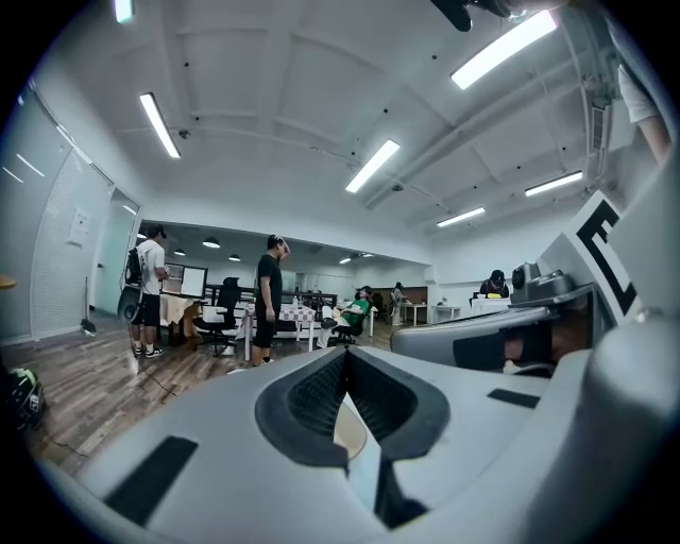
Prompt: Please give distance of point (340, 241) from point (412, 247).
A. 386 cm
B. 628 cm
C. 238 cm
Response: C. 238 cm

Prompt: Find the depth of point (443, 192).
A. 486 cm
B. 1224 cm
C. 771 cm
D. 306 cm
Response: D. 306 cm

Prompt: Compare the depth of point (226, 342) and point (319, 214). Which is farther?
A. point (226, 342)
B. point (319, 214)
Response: B. point (319, 214)

